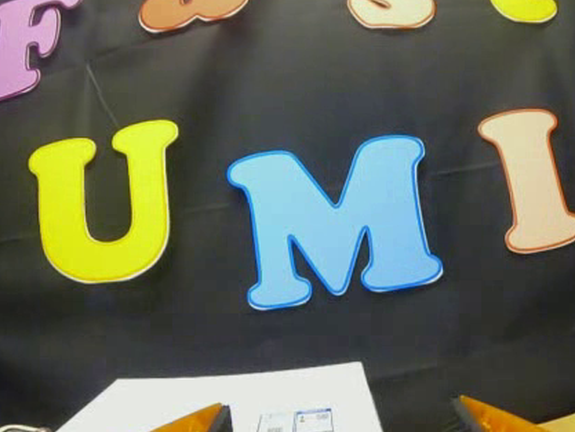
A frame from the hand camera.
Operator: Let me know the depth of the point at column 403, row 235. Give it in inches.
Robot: roughly 30.3in
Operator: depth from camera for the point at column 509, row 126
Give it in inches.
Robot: roughly 30.1in
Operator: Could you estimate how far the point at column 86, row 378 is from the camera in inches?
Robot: roughly 29.2in
